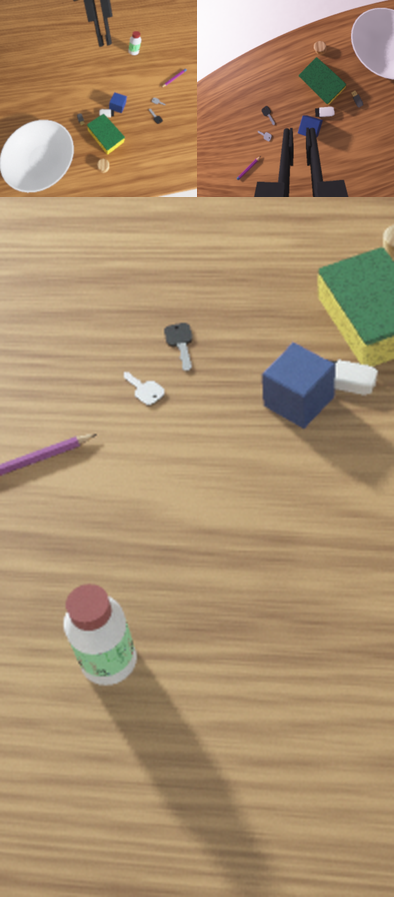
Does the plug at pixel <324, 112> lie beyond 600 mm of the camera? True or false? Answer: false
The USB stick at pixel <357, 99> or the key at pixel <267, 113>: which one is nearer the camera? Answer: The USB stick is closer to the camera.
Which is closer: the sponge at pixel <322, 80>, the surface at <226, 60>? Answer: Pretty sure it's the sponge at pixel <322, 80>.
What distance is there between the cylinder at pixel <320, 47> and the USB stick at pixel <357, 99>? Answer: 161 mm or so.
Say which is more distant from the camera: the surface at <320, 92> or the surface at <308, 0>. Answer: The surface at <308, 0> is the farther one.
